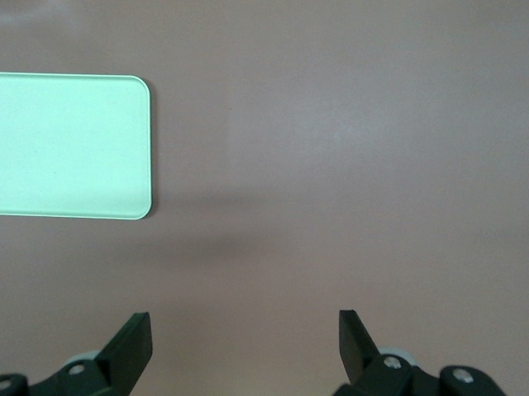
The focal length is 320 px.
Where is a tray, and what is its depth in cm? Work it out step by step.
Location: (76, 129)
Endpoints: (75, 75), (75, 217)
Apparent span = 217 − 75 = 142 px
True span ≈ 26.7 cm
Distance from the camera = focal length × true span / apparent span = 320 × 26.7 / 142 = 60.2 cm
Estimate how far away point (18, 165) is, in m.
0.606
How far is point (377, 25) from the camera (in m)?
0.559
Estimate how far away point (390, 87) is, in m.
0.572
